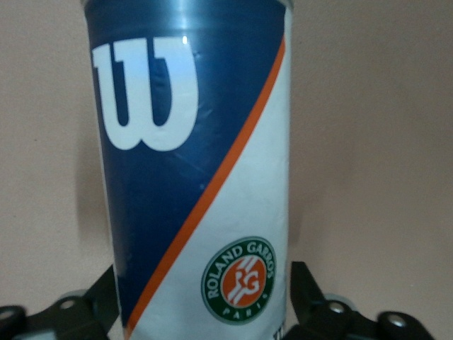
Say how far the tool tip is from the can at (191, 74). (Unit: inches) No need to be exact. 5 inches in a straight line.
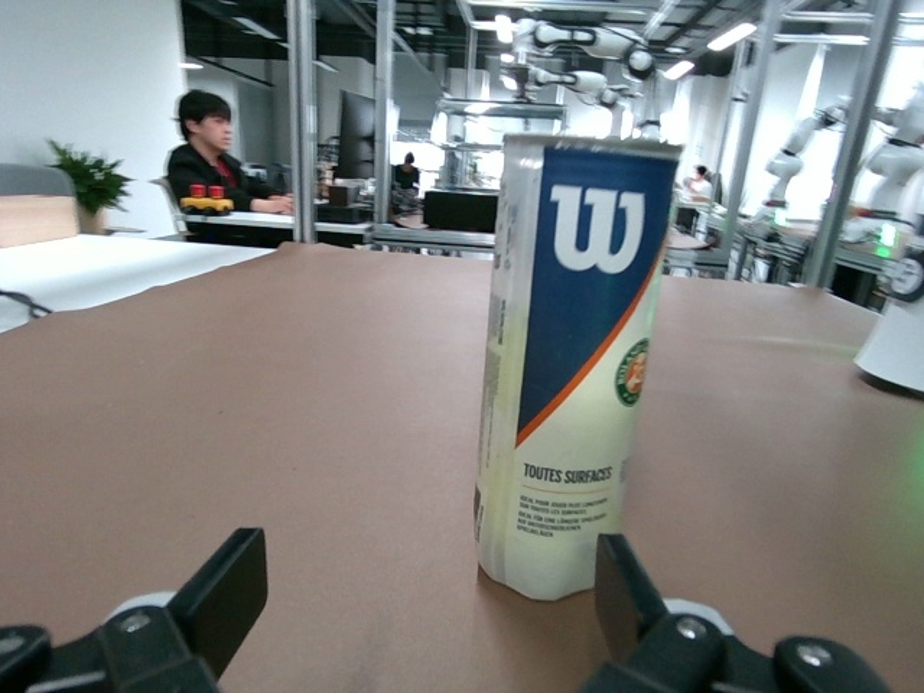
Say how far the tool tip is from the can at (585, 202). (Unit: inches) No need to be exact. 5 inches in a straight line.
